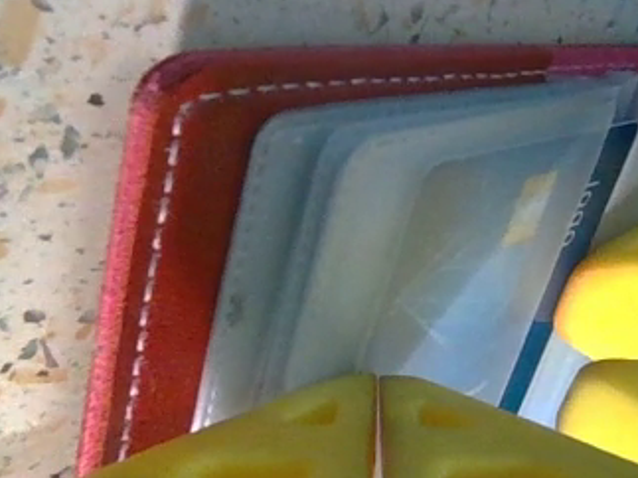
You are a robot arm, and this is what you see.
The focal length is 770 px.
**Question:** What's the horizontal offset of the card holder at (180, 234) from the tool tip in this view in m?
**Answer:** 0.019 m left.

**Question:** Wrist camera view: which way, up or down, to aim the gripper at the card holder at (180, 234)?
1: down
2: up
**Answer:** 2

